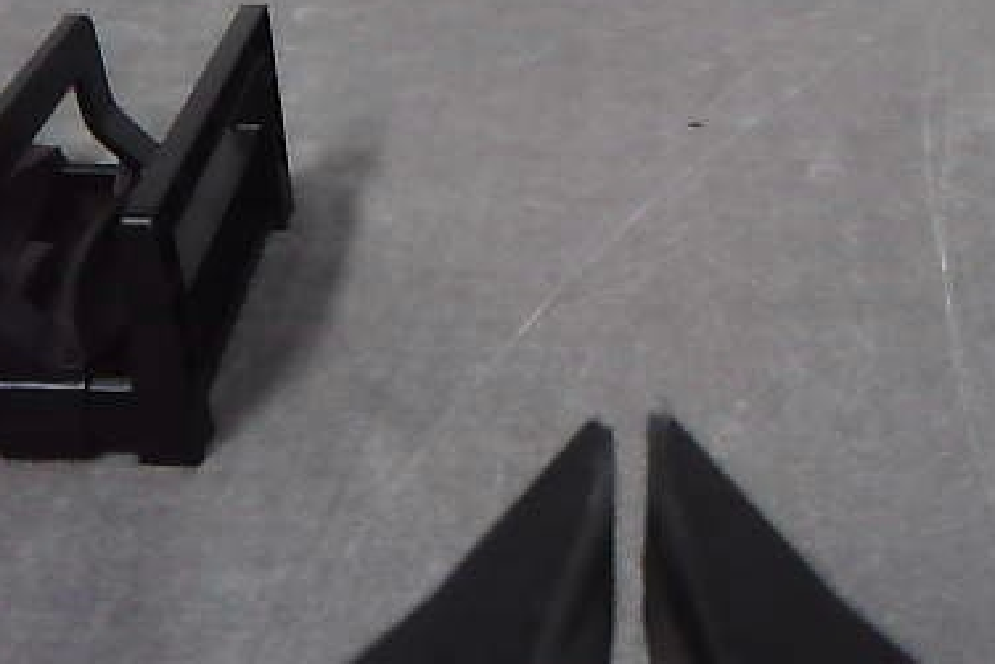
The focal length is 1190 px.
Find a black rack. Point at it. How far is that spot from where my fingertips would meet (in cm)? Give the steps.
Where the fingertips would meet: at (633, 460), depth ≈ 12.3 cm
Black rack: at (11, 297), depth ≈ 30.8 cm
Ahead = object depth - fingertip depth = 30.8 - 12.3 = 18.5 cm
Right of the fingertips ≈ -15.8 cm
Down from the fingertips ≈ 0.2 cm
Total distance = sqrt(ahead^2 + right^2 + down^2) = sqrt(18.5^2 + (-15.8)^2 + 0.2^2) = 24.3 cm
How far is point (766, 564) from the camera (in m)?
0.090
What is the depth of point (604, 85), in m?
0.501
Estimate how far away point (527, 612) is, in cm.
8.4
